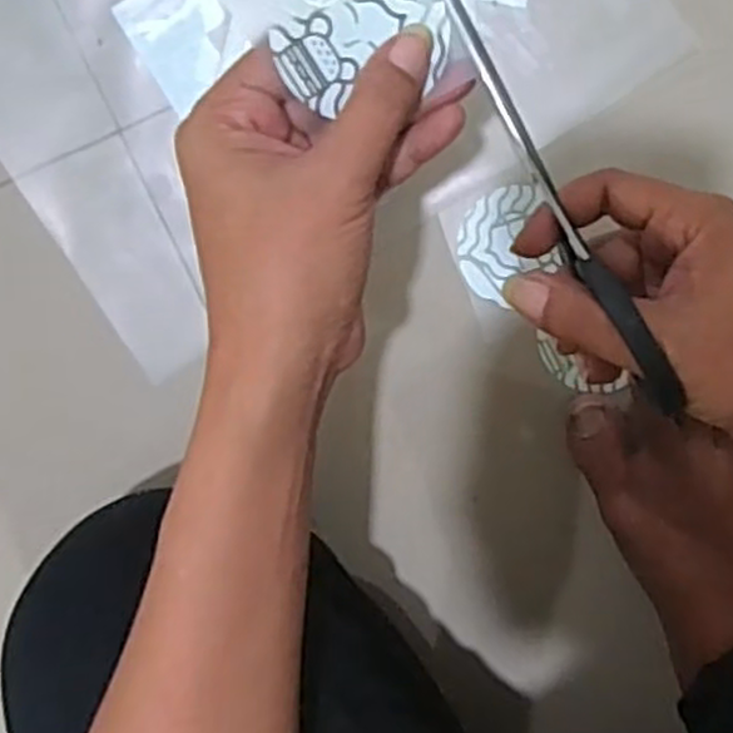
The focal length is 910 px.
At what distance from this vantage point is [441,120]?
0.350 meters

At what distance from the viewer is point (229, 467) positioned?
32.7 centimetres

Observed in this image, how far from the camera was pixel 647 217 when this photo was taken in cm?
36.1

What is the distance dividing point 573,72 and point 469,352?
6.58 inches

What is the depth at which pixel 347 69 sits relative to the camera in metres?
0.340

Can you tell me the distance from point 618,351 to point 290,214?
5.22 inches

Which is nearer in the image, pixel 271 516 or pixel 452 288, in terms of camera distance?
pixel 271 516

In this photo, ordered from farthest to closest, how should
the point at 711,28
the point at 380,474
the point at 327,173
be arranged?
the point at 380,474, the point at 711,28, the point at 327,173

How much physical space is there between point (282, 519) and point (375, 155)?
136 millimetres

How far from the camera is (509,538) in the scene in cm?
54.1

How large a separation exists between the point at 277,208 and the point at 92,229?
0.730 ft

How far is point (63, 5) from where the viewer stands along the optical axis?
48.3 cm

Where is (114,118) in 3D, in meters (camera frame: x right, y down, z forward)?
(-0.136, -0.135, 0.493)

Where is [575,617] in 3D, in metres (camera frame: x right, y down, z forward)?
(0.122, 0.143, 0.541)

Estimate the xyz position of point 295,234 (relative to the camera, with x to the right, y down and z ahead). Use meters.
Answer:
(-0.024, -0.046, 0.315)

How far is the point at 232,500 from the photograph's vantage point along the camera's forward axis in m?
0.329

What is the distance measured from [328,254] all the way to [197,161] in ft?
0.206

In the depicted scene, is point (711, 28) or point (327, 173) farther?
point (711, 28)

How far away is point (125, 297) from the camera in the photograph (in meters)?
0.515

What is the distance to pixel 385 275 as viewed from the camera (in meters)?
0.509

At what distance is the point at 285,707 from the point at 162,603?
62 millimetres

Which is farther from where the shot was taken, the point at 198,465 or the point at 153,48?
the point at 153,48

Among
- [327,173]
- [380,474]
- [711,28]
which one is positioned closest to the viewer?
[327,173]
